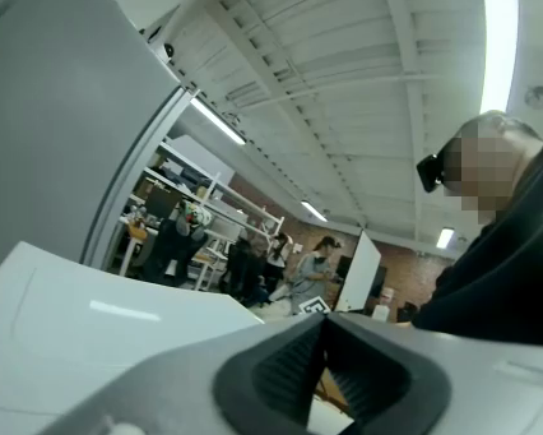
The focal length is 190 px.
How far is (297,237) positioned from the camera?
4.808 metres

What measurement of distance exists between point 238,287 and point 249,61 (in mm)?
2625

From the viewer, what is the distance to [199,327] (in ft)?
0.958

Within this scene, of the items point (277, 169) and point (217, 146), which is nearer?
point (217, 146)

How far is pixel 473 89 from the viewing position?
82.2cm

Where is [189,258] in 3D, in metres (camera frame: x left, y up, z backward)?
(0.873, -0.422, -2.007)

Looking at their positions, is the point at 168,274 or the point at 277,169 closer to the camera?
the point at 168,274

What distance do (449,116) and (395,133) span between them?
0.634 m

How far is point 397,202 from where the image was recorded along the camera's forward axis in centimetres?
311.2

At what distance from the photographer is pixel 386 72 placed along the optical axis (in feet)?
3.996

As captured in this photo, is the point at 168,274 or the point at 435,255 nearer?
the point at 168,274

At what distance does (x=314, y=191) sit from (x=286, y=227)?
122.7cm

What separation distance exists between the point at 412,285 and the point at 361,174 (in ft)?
9.288

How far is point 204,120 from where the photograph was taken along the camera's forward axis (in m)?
3.094

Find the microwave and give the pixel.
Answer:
(66, 317)

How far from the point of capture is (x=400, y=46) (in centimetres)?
84.5

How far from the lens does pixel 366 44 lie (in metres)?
1.091

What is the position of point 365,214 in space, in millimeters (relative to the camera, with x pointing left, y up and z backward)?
(-2287, 66, -4345)
